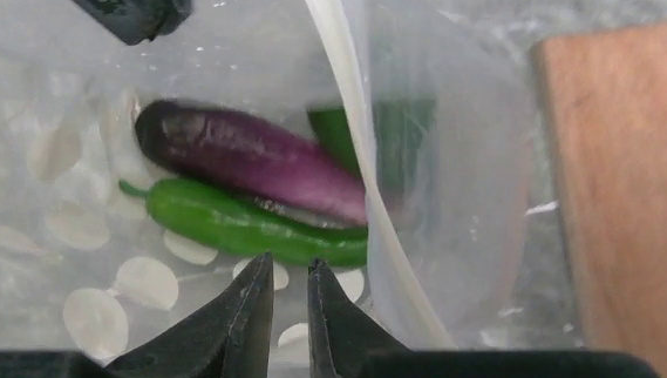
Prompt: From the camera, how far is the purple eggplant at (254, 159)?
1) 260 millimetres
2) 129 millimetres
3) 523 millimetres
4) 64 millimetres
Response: 1) 260 millimetres

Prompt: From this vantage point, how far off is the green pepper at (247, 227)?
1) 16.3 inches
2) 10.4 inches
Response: 2) 10.4 inches

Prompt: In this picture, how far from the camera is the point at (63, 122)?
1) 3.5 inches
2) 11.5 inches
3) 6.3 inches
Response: 2) 11.5 inches

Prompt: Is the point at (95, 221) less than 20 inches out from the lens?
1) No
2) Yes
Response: 2) Yes

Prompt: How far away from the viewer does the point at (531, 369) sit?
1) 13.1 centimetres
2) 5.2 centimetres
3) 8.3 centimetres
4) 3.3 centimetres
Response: 4) 3.3 centimetres

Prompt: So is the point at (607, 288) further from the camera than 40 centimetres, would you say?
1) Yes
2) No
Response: 2) No

